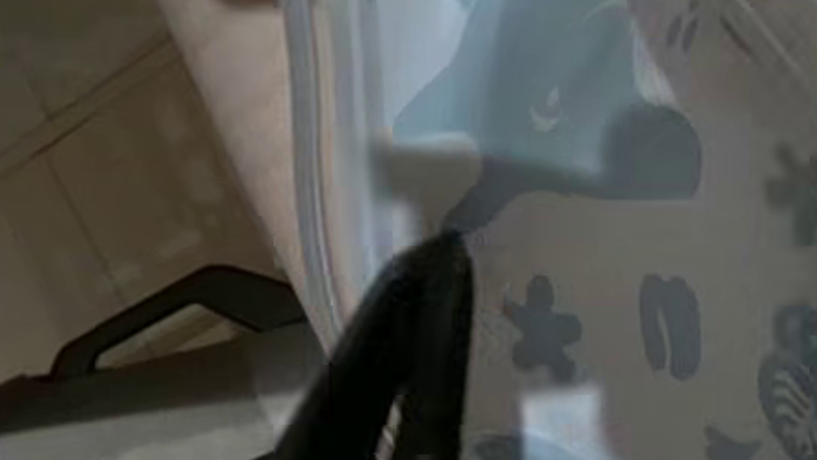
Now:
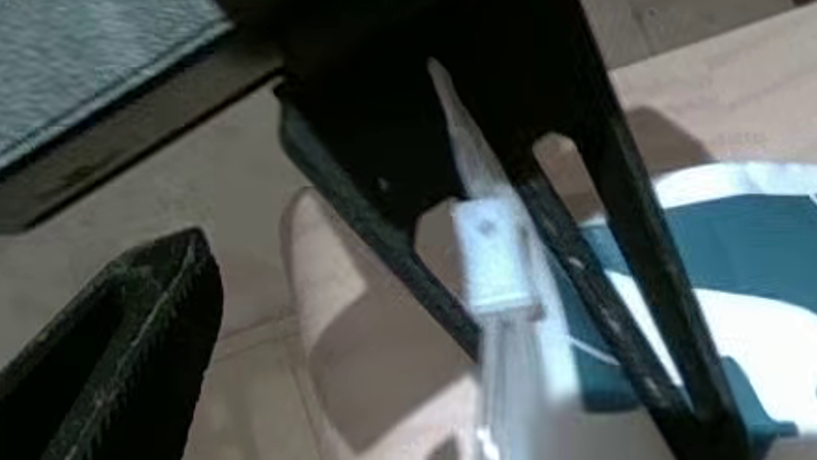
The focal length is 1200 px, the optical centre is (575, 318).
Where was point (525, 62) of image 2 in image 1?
out of view
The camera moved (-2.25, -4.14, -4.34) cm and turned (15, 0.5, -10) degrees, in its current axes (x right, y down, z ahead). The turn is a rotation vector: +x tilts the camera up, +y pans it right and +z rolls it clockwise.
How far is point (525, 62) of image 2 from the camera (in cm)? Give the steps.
In image 1: out of view, so can't triangulate
Depth ≈ 14.6 cm
